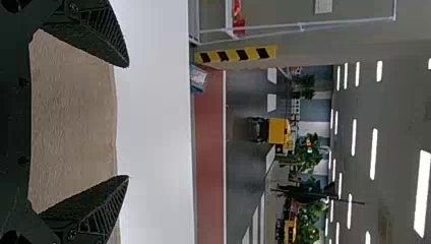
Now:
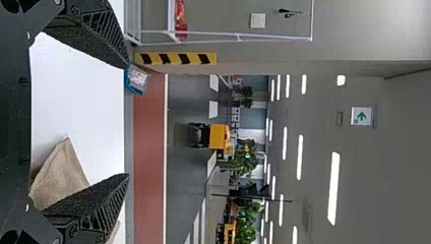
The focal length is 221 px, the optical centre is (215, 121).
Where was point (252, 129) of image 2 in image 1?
[314, 122]
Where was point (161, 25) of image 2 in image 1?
[218, 24]
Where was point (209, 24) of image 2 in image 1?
[268, 16]
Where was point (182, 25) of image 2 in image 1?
[240, 21]
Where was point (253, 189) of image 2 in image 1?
[316, 186]
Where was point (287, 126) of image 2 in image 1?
[356, 118]
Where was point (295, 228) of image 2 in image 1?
[368, 233]
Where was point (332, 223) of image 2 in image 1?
[421, 234]
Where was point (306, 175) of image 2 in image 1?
[382, 175]
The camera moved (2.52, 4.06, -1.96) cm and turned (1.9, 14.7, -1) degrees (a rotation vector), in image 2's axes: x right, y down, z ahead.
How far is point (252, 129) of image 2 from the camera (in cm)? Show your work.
In image 1: (314, 122)
Lens distortion: small
Without the rotation = (314, 122) rotated by (-1.9, -14.7, 1) degrees = (252, 130)
Disparity in y = 130 - 129 = 1 px, too small to triangulate
Depth ~ 1444.1 cm
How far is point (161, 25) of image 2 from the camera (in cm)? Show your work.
In image 1: (218, 24)
Lens distortion: small
Without the rotation = (218, 24) rotated by (-1.9, -14.7, 1) degrees = (162, 30)
Disparity in y = 30 - 25 = 5 px, too small to triangulate
Depth ~ 206.9 cm
